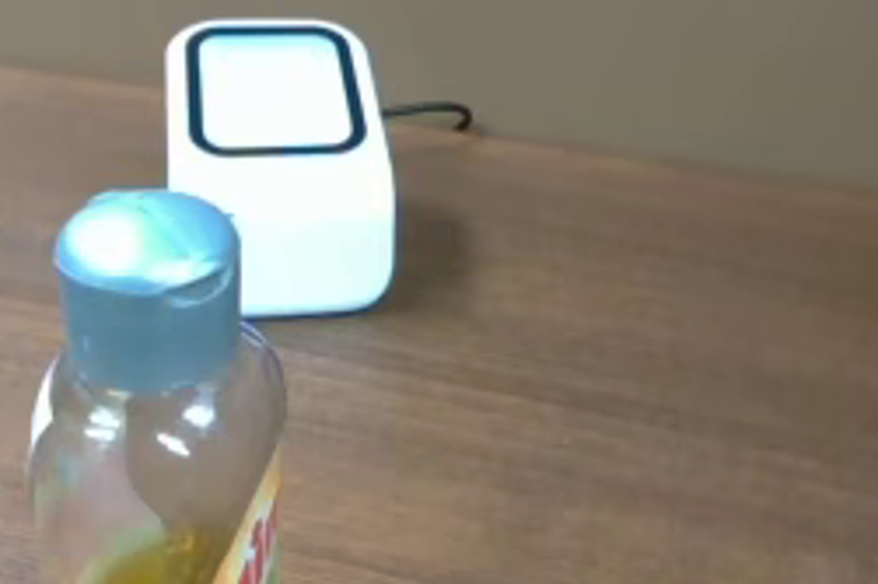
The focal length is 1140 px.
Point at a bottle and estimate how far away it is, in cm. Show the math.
Position in the image: (166, 393)
Opposite edges: (33, 499), (274, 497)
Size in pixels = √((274 − 33)² + (499 − 497)²) = 241 px
Actual size ≈ 4.3 cm
Distance = focal length × actual size ÷ size in pixels = 1140 × 4.3 ÷ 241 = 20.3 cm
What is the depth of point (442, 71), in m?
0.64
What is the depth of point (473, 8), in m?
0.62
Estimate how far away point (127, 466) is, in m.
0.20
